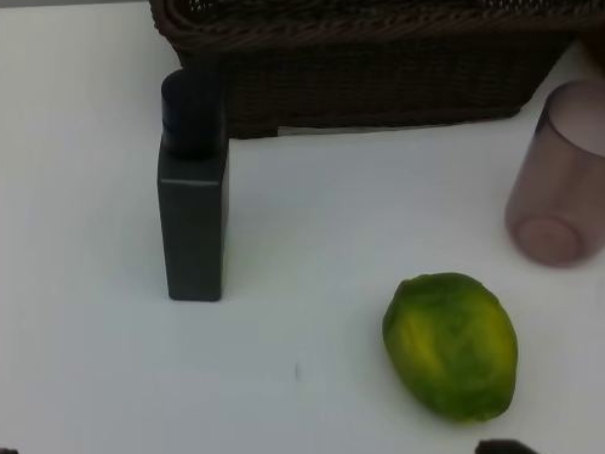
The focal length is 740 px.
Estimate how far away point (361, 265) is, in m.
0.474
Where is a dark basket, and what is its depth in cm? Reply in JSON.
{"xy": [365, 55], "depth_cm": 48.1}
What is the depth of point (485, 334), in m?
0.377
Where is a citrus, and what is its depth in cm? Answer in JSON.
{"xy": [450, 346], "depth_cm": 37.9}
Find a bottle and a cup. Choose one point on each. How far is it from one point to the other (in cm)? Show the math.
Bottle: at (194, 200), depth ≈ 37.2 cm
Cup: at (558, 188), depth ≈ 42.3 cm
Difference across the image ≈ 20.6 cm
Depth difference = 42.3 − 37.2 = 5.1 cm
Total distance = √(difference across the image² + depth difference²) = √(20.6² + 5.1²) = 21.2 cm
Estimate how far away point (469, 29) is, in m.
0.454
